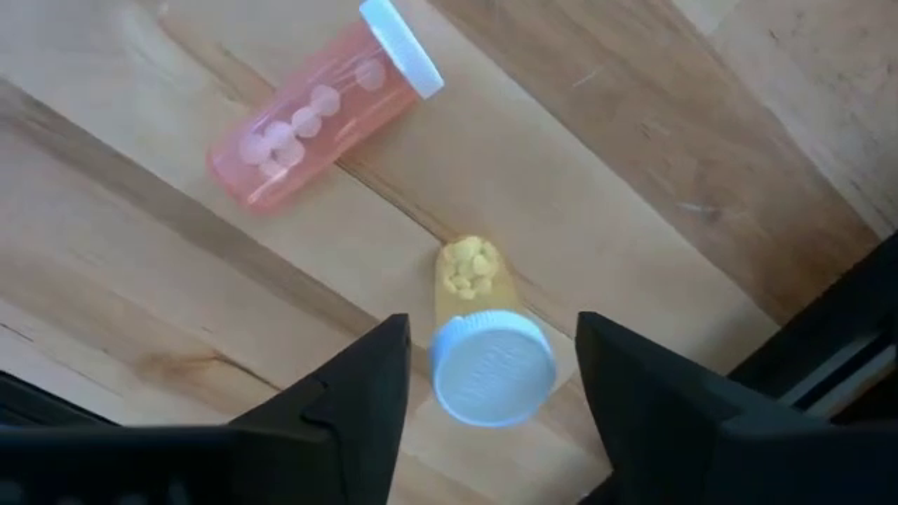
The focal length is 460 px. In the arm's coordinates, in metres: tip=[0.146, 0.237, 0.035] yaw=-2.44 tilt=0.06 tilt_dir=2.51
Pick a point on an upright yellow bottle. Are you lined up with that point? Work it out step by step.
Upright yellow bottle: at (481, 334)
Spot straight below the gripper: (502, 330)
Error right in the picture: about -0.005 m
Error up in the picture: about 0.007 m
Picture right, in the arm's axes = (cos(yaw), sin(yaw)) = (cos(-2.44), sin(-2.44)) = (-0.764, -0.645)
Picture up, in the arm's axes = (-sin(yaw), cos(yaw)) = (0.645, -0.764)
Move = error right * picture right + error up * picture up = -0.005 * (-0.764, -0.645) + 0.007 * (0.645, -0.764) = (0.008, -0.002) m
Target = tip + move = (0.146, 0.237) + (0.008, -0.002) = (0.154, 0.235) m
Length of the move = sqrt(0.008^2 + (-0.002)^2) = 0.008 m
Lined up (within 0.02 m)? 0.008 < 0.02, so yes
